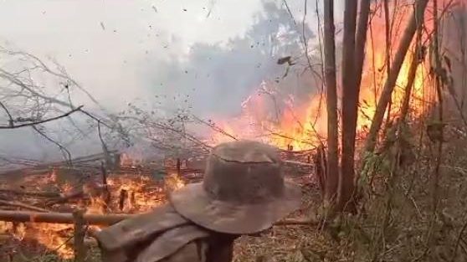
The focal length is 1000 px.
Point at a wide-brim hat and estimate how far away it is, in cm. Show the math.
Pixel: (239, 191)
Edges: (172, 206), (295, 184)
Apparent size = sqrt((295 - 172)**2 + (206 - 184)**2) = 125 px
Actual size ~ 31.1 cm
Distance = focal length * actual size / apparent size = 1000 * 31.1 / 125 = 248.8 cm
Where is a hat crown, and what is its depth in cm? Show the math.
Pixel: (243, 172)
Edges: (205, 172), (282, 173)
Apparent size = sqrt((282 - 205)**2 + (173 - 172)**2) = 77 px
Actual size ~ 19.3 cm
Distance = focal length * actual size / apparent size = 1000 * 19.3 / 77 = 250.6 cm
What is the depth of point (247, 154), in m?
2.514
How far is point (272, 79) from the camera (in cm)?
373.8
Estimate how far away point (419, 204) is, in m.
3.569
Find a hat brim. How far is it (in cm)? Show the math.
Pixel: (231, 211)
Edges: (172, 206), (298, 208)
Apparent size = sqrt((298 - 172)**2 + (208 - 206)**2) = 126 px
Actual size ~ 31.4 cm
Distance = focal length * actual size / apparent size = 1000 * 31.4 / 126 = 249.2 cm
